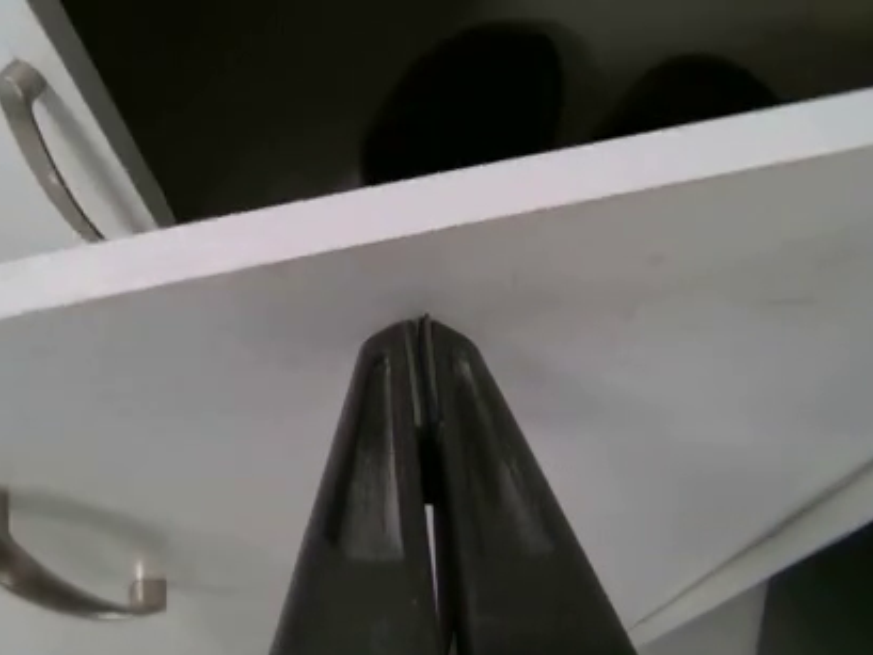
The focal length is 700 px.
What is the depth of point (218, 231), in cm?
12.3
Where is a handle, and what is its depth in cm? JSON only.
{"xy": [22, 84], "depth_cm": 22.9}
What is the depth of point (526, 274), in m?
0.13
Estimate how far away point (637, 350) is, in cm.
15.3
